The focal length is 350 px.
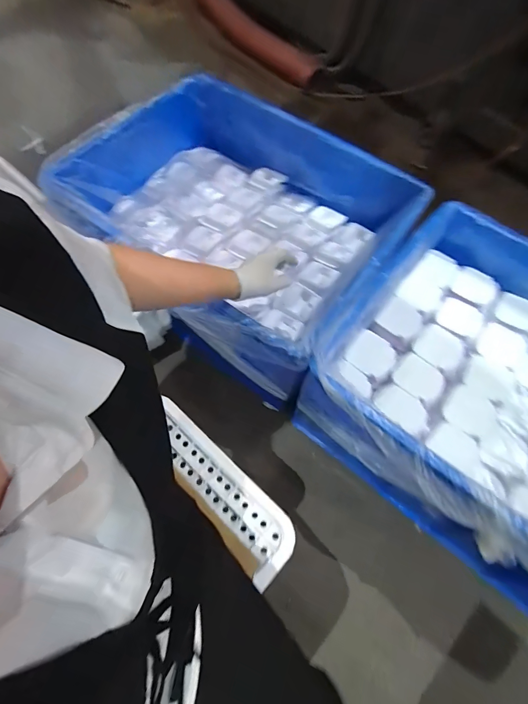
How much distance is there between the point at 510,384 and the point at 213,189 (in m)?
0.853

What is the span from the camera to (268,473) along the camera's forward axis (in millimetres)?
895

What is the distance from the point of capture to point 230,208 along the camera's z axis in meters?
0.934

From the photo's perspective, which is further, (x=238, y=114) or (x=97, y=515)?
(x=238, y=114)

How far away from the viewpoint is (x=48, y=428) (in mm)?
204

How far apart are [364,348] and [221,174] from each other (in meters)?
0.662

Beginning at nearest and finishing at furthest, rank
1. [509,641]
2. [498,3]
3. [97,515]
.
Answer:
[97,515], [509,641], [498,3]

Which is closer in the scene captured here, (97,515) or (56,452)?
(56,452)

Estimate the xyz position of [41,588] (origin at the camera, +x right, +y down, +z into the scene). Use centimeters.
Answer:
(-12.8, 13.7, 20.3)

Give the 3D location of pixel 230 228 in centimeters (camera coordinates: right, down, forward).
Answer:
(-8.5, -31.8, 89.8)

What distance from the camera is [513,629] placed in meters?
0.729

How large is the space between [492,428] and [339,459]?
0.341 metres

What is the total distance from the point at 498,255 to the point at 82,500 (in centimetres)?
87.5

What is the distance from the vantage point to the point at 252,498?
57.5cm

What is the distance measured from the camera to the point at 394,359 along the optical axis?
2.340ft

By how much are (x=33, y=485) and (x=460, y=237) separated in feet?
2.910

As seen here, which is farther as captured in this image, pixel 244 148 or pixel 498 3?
pixel 498 3

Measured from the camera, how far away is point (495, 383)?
70.3cm

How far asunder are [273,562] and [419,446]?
11.16 inches

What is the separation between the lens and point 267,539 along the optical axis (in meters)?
0.550

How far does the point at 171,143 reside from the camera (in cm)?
102.8

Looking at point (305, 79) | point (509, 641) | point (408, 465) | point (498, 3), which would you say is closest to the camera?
point (408, 465)

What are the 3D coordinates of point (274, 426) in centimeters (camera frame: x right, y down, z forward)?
(2.7, 19.9, 93.0)
